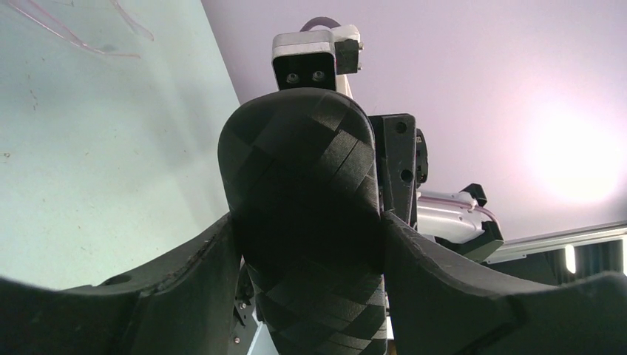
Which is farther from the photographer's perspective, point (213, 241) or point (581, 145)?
point (581, 145)

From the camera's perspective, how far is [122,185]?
1.239ft

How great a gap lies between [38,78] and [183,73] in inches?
10.53

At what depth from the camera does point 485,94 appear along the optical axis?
72.4 centimetres

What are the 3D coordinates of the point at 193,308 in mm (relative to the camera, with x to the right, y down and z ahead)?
(-32, 34, 83)

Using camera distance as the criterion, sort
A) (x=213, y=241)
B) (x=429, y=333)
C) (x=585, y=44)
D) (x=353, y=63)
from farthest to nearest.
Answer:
1. (x=585, y=44)
2. (x=353, y=63)
3. (x=213, y=241)
4. (x=429, y=333)

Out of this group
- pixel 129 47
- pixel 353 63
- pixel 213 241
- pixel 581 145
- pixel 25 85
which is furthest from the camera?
pixel 581 145

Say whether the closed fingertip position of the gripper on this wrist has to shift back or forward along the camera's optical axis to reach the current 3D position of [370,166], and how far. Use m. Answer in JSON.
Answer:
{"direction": "back", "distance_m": 0.031}

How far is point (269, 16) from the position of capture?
2.401 feet

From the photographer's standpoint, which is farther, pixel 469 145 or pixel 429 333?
pixel 469 145

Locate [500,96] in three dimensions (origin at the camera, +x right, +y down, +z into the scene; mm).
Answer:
(423, -188, 721)

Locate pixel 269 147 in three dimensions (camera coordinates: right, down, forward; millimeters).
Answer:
(-16, -11, 114)

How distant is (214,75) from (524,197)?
2.623 ft

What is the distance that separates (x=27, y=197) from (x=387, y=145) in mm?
311

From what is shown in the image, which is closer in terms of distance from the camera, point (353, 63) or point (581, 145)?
point (353, 63)

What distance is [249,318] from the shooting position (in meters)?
0.560

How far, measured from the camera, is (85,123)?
0.349 meters

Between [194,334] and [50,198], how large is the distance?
11.96 inches

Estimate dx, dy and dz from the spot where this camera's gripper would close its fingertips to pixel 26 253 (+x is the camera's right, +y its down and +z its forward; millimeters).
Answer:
(-243, 45, 117)

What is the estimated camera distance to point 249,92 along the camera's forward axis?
80.2 centimetres

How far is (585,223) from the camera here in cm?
79.8

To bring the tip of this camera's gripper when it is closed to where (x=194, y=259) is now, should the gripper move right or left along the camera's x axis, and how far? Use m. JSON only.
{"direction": "left", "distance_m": 0.032}

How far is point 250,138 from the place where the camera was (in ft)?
0.375

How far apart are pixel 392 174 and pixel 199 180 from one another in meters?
0.409

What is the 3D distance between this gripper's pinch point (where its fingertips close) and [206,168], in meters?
0.456

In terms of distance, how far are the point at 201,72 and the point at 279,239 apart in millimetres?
588

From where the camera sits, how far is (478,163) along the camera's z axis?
2.571 feet
